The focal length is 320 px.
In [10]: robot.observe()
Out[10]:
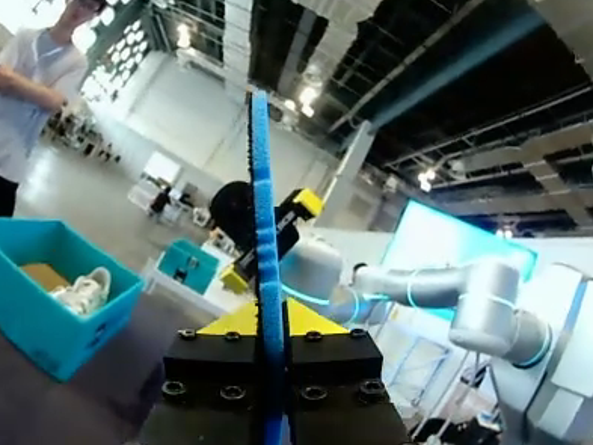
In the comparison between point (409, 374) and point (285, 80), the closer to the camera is point (409, 374).
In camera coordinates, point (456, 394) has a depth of 8.4 feet.
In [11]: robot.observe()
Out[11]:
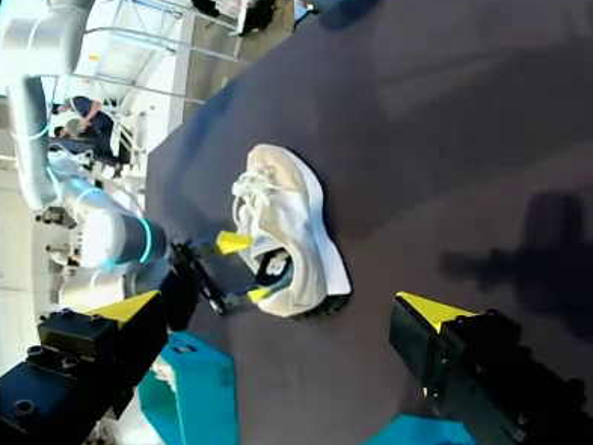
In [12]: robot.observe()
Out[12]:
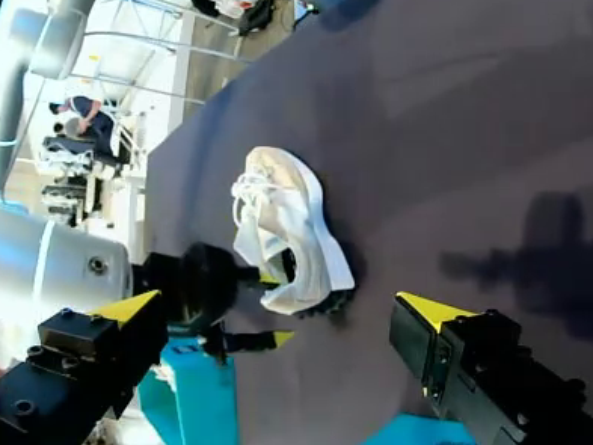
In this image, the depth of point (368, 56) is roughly 1.4 feet.
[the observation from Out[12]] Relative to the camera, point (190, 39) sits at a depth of 9.8 feet.
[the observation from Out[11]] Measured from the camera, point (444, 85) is 1.1 feet away.
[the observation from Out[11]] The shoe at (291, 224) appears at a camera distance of 1.4 feet.
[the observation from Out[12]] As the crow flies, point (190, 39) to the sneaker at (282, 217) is 11.3 feet.
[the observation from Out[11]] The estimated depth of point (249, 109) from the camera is 2.1 feet.
